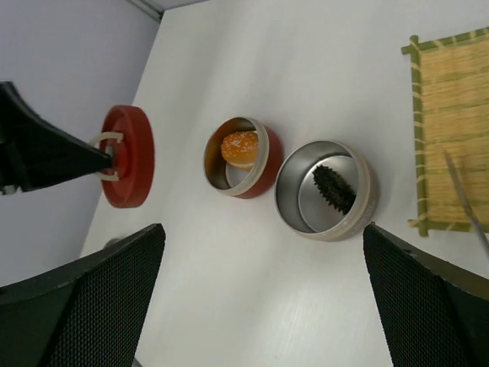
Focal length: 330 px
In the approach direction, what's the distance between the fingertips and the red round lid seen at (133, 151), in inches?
6.2 inches
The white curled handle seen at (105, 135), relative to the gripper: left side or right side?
Left
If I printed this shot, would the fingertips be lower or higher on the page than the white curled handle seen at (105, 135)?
Lower
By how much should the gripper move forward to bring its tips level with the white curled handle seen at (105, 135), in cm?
18.9 centimetres
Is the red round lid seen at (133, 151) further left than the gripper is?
Yes
